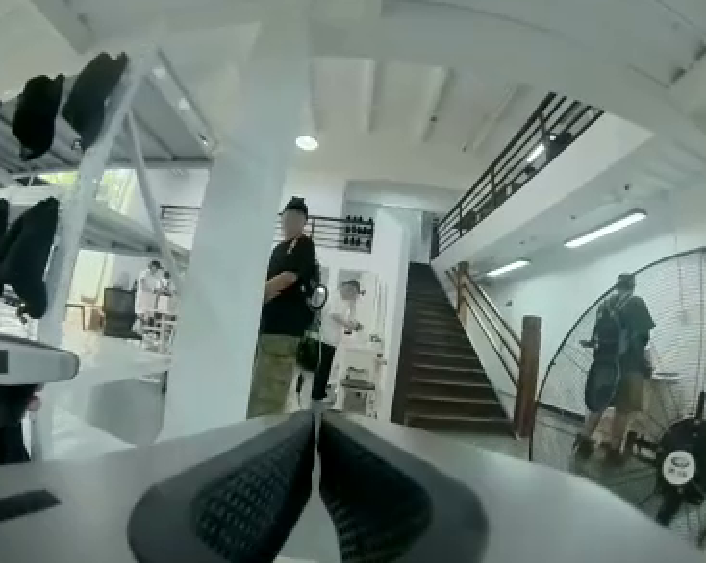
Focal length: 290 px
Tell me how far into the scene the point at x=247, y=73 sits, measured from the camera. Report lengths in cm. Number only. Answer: 97.3
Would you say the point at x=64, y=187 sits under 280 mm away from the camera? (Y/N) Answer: N
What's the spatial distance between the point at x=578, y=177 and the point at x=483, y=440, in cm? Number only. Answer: 270.8
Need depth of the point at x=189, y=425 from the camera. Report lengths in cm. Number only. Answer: 81.3
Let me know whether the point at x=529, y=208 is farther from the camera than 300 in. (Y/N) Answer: N
